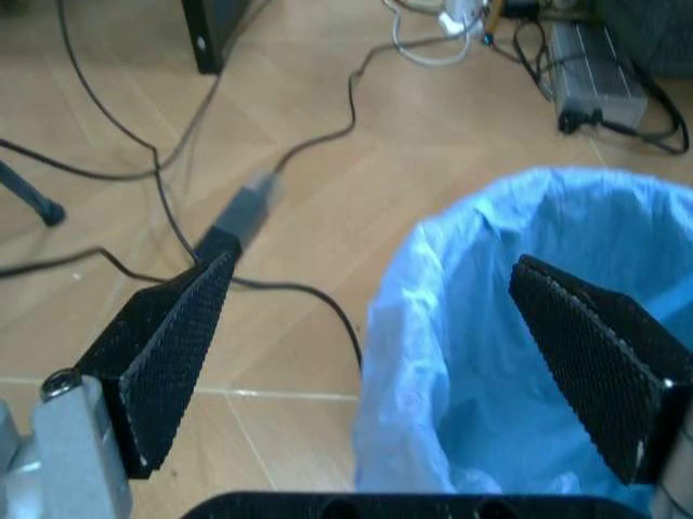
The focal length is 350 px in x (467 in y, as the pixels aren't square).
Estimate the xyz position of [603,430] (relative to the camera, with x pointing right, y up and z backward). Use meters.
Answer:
(0.064, -0.031, -0.087)

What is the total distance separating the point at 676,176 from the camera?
60.9cm

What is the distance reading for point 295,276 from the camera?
522mm

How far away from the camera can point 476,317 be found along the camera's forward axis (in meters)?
0.266

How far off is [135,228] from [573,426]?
0.641 metres

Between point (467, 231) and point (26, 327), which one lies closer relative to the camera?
point (467, 231)

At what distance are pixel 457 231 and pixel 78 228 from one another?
0.652m

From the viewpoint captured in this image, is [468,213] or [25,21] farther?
[25,21]

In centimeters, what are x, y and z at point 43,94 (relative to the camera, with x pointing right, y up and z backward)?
(-74.6, 30.9, -85.4)

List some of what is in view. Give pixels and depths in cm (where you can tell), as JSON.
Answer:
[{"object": "rim wall", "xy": [417, 314], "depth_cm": 16.8}, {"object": "black cable", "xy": [322, 293]}]

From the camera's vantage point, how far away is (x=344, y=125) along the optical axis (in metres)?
0.729

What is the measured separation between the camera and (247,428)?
405 mm

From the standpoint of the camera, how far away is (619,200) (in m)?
0.222

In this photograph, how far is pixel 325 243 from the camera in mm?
554

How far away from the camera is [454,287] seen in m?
0.219

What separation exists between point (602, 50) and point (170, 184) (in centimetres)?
91.6

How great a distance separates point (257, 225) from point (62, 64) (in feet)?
2.660

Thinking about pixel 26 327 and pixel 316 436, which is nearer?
pixel 316 436
